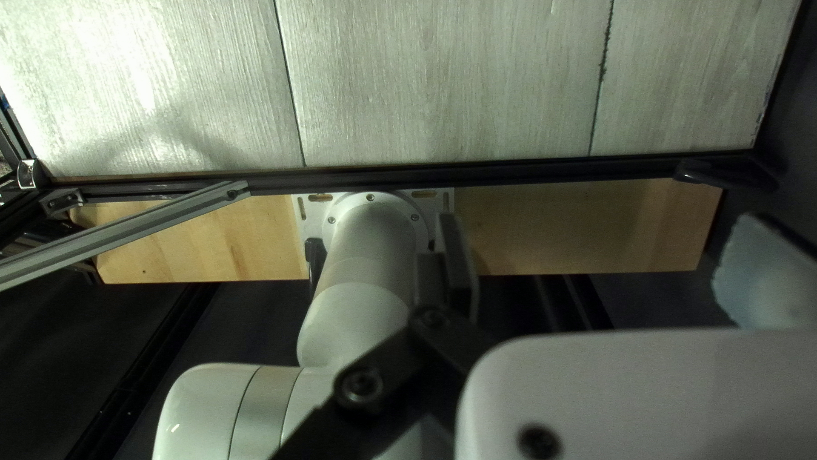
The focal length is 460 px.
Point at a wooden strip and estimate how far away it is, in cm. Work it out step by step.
Position in the image: (693, 48)
Edges: (603, 77), (774, 77)
Size in the image = 774 - 603 = 171 px
Real size ≈ 15.6 cm
Distance from the camera = focal length · real size / size in the image = 460 · 15.6 / 171 = 42.0 cm
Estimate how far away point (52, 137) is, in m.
0.512
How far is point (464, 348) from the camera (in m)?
0.098
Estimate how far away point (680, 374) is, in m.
0.074
